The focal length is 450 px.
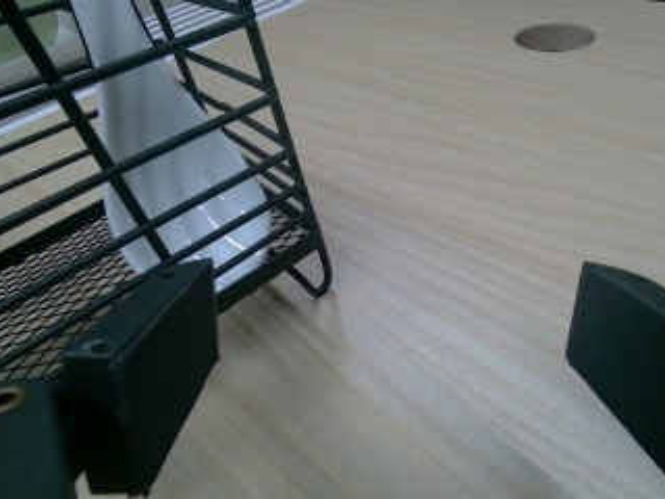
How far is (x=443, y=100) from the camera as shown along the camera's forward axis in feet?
0.824

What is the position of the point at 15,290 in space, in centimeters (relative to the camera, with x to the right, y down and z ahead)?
(-13.5, 1.7, 19.6)

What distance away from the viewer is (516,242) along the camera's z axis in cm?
16.6

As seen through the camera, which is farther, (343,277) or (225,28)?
(343,277)

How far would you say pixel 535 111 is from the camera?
0.228 meters

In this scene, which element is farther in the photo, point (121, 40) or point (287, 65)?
point (287, 65)

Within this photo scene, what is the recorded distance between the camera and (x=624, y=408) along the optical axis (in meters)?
0.079

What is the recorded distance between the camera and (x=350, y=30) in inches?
14.19

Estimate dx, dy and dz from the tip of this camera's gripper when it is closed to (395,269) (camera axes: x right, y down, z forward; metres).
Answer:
(0.011, 0.001, 0.055)

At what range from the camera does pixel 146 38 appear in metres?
0.125

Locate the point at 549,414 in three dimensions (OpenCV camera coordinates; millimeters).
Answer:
(59, 45, 120)

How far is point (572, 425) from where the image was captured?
116 millimetres

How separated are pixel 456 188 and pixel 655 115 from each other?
0.108m

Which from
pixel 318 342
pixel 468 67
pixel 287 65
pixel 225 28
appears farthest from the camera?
pixel 287 65

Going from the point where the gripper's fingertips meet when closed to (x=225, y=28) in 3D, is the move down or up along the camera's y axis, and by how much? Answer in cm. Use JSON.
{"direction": "up", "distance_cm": 5.8}

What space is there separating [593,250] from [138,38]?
16.0cm

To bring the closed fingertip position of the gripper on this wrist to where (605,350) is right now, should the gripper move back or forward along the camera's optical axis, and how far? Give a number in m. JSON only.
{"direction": "back", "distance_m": 0.028}

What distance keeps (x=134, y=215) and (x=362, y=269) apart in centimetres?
9.2

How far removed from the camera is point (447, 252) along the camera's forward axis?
0.551 ft

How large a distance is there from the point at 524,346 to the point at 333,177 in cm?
11.8

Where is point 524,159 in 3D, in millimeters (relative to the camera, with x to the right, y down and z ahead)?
(87, -41, 201)

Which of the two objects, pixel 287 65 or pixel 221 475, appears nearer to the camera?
pixel 221 475

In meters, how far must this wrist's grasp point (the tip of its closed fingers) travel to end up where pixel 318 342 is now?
0.048

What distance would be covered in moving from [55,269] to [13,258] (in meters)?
0.026

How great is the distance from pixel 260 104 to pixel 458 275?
0.300 ft

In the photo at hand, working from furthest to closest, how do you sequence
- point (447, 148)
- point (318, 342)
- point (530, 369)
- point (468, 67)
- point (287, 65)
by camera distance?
point (287, 65)
point (468, 67)
point (447, 148)
point (318, 342)
point (530, 369)

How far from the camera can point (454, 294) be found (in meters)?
0.154
